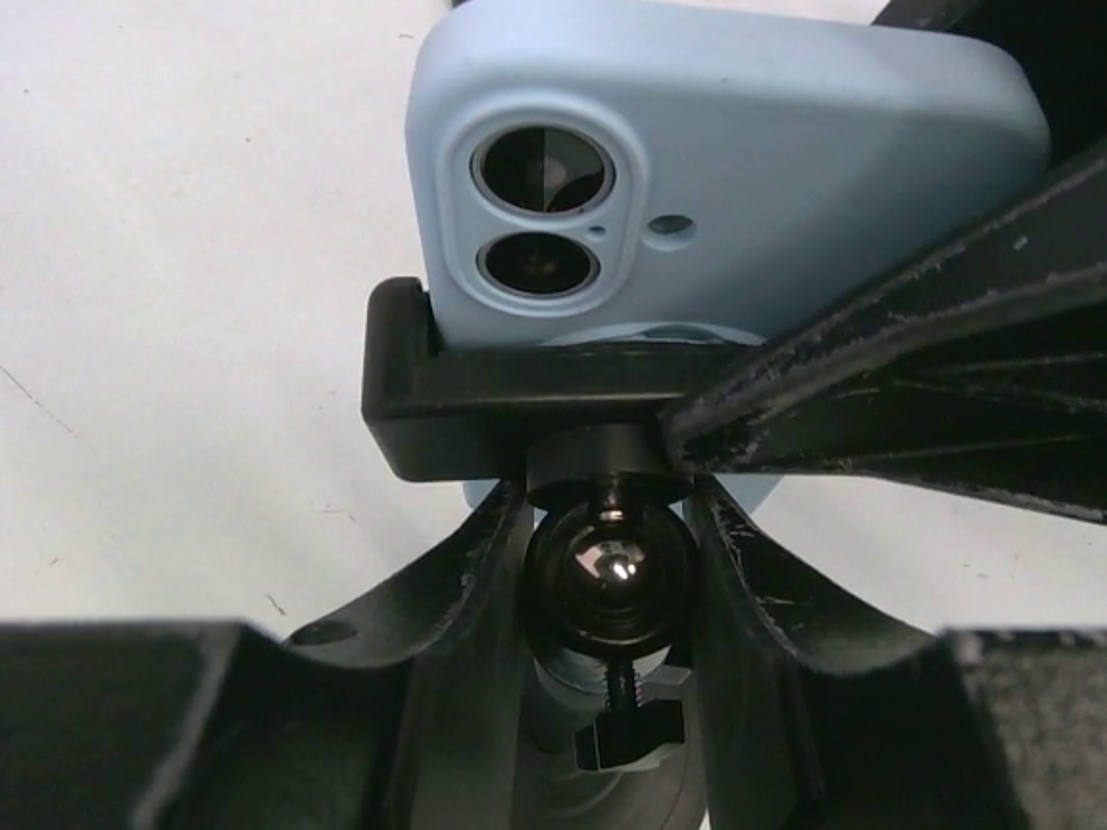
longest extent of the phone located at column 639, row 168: 0.077 m
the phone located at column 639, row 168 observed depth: 0.087 m
